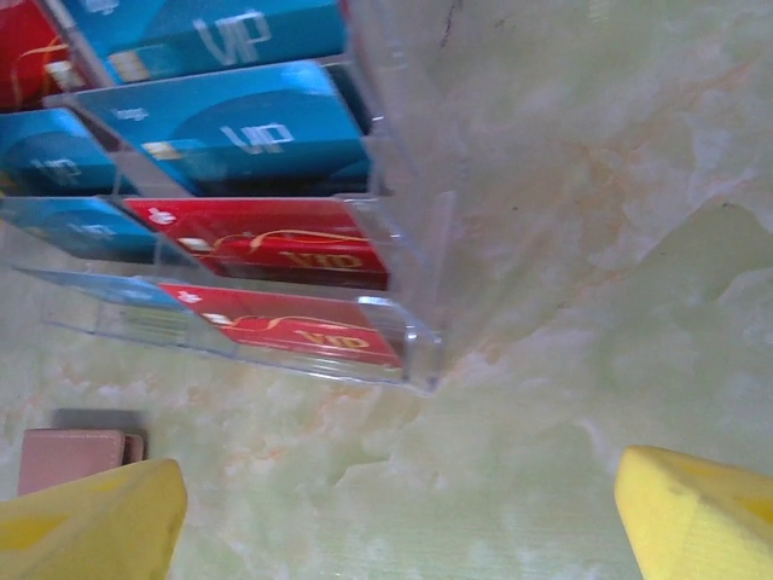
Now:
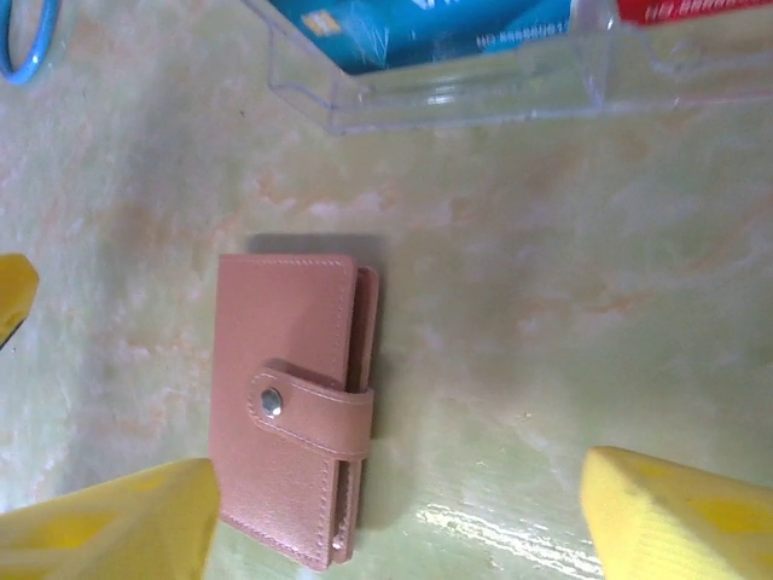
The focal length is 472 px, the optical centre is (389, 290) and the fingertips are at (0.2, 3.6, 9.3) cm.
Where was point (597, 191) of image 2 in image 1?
[260, 386]
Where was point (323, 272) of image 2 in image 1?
[99, 443]
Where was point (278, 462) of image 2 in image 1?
out of view
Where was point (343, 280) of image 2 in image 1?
[113, 449]
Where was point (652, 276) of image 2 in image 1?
[286, 436]
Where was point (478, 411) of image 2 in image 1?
[205, 531]
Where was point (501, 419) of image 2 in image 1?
[217, 535]
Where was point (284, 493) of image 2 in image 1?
out of view
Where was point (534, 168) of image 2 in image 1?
[230, 371]
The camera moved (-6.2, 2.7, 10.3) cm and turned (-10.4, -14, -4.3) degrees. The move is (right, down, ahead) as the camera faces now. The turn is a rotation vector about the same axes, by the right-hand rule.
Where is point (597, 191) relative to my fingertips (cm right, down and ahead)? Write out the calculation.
Match in image 1: (260, 386)
Lens distortion: small
Corrected for the turn = (260, 386) rotated by (10.4, 14, 4.3) degrees = (377, 292)
Shift in x = 377 - 597 = -220 px
Pixels from centre = 377 - 389 = -12 px
Depth = (focal length × move right - pixels from centre × move ahead) / shift = (472 × (-6.2) - (-12) × 10.3) / (-220) = (-2926.4 - (-123.6)) / (-220) = -2802.8 / (-220) = 12.7 cm
Right of the camera = (x - centre x) × depth / focal length = (597 - 389) × 12.7 / 472 = 5.6 cm
Down from the camera = (y - centre y) × depth / focal length = (191 - 290) × 12.7 / 472 = -2.7 cm
From the fingertips = (right, down, depth) - fingertips = (5.6, -2.7, 12.7) - (0.2, 3.6, 9.3) = (5.4, -6.3, 3.4) cm
Between the fingers? no
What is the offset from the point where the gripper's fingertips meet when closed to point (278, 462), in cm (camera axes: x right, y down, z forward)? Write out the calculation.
Match in image 1: out of view, so can't triangulate
Depth ≈ 16.7 cm
Right of the camera = (x - centre x) × depth / focal length = (278 - 389) × 16.7 / 472 = -3.9 cm
Down from the camera = (y - centre y) × depth / focal length = (462 - 290) × 16.7 / 472 = 6.1 cm
From the fingertips = (right, down, depth) - fingertips = (-3.9, 6.1, 16.7) - (0.2, 3.6, 9.3) = (-4.1, 2.5, 7.4) cm
Between the fingers? no
